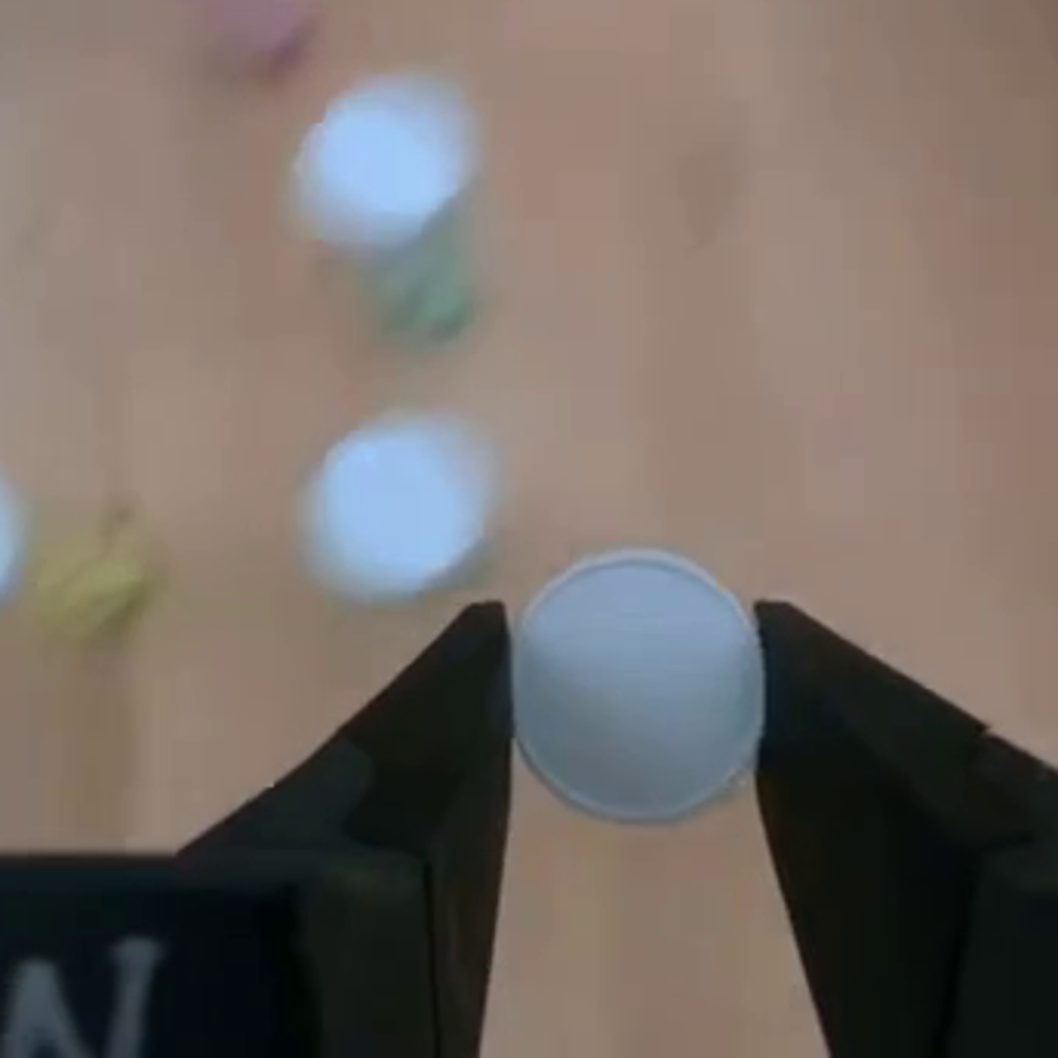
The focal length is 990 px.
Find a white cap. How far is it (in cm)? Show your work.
Position in the image: (638, 668)
Edge pixels: (639, 552), (639, 822)
Span in pixels = 822 - 552 = 270 px
Actual span ≈ 2.7 cm
Distance from the camera = focal length * actual span / span in pixels = 990 * 2.7 / 270 = 9.9 cm
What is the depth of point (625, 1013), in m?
0.194
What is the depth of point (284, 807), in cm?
6.6
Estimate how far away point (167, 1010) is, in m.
0.035
